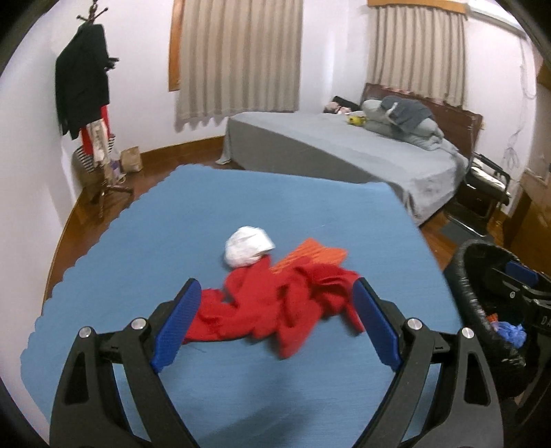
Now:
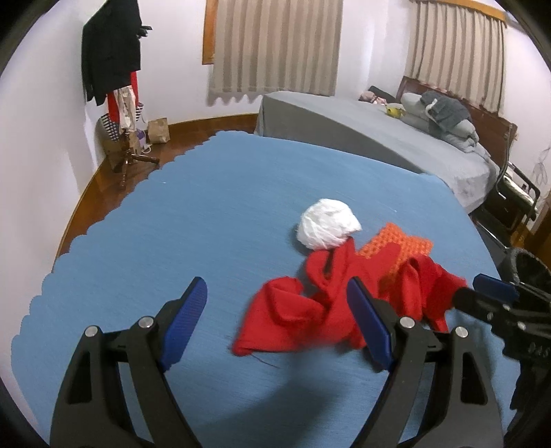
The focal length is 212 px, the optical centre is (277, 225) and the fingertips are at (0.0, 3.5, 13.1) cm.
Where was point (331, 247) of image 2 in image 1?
[248, 265]
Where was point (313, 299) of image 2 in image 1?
[230, 303]
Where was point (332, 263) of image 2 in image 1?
[246, 276]
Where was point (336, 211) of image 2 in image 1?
[249, 236]
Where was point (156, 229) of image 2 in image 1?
[126, 259]
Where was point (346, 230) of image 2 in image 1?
[257, 250]
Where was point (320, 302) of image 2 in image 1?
[233, 305]
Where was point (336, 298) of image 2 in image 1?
[243, 302]
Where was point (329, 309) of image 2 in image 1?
[237, 310]
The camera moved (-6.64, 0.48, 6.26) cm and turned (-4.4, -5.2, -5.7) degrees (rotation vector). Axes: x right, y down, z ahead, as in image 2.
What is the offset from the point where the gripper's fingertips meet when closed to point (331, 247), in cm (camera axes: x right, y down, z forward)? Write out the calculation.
In image 1: (248, 265)
Lens distortion: small
With the camera's turn undone = (248, 265) rotated by (4.4, 5.2, 5.7) degrees = (265, 246)
Shift in x = 265 - 331 = -66 px
Pixels from centre = 265 - 277 = -12 px
Depth = (focal length * move right - pixels from centre * move ahead) / shift = (212 * (-6.64) - (-12) * 6.26) / (-66) = (-1407.68 - (-75.12)) / (-66) = -1332.56 / (-66) = 20.2 cm
Right of the camera: about 5.3 cm
Down from the camera: about 2.1 cm
Offset = (right, down, depth) - fingertips = (5.3, 2.1, 20.2) - (0.0, 3.5, 13.1) = (5.3, -1.4, 7.1) cm
Between the fingers? no
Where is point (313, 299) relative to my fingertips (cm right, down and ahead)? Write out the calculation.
In image 1: (230, 303)
Lens distortion: too large to triangulate
Depth by eye: about 16.4 cm
Right of the camera: about 3.0 cm
Down from the camera: about 6.0 cm
Offset = (right, down, depth) - fingertips = (3.0, 6.0, 16.4) - (0.0, 3.5, 13.1) = (3.0, 2.5, 3.3) cm
Between the fingers? no
